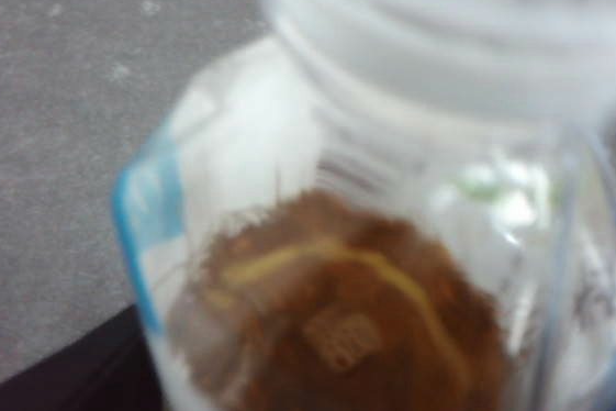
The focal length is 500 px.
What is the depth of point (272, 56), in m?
0.41
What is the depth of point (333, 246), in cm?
18.0
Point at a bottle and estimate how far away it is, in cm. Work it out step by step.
Position in the image: (371, 222)
Edge pixels: (131, 161), (606, 161)
Size in the image = 606 - 131 = 475 px
Physical size ≈ 28.1 cm
Distance = focal length × physical size / size in the image = 500 × 28.1 / 475 = 29.6 cm
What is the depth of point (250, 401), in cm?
12.2
